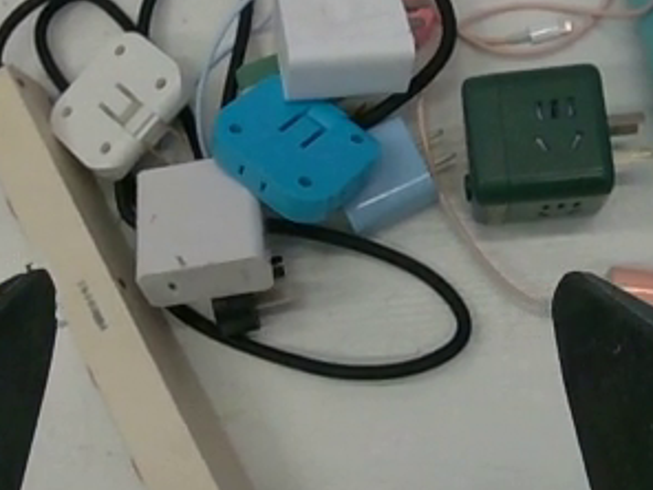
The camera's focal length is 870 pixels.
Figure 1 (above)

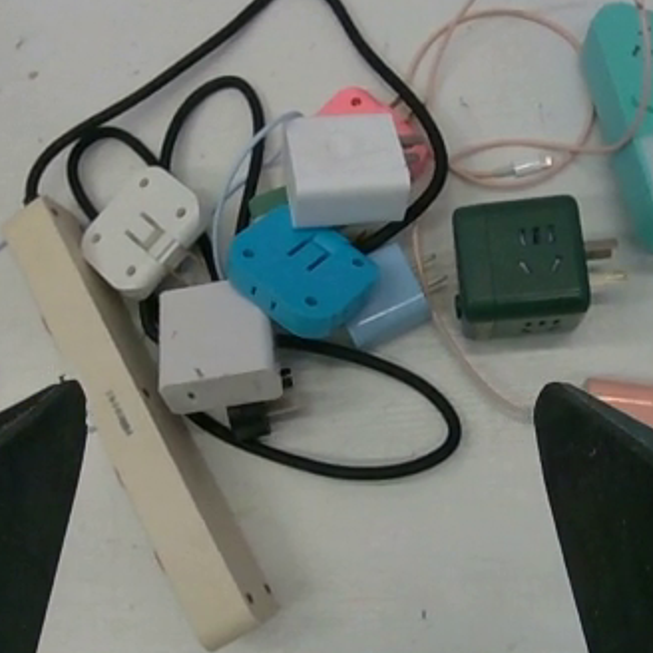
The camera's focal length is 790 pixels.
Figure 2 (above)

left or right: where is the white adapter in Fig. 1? Left.
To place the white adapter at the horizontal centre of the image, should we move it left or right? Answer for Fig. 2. Right.
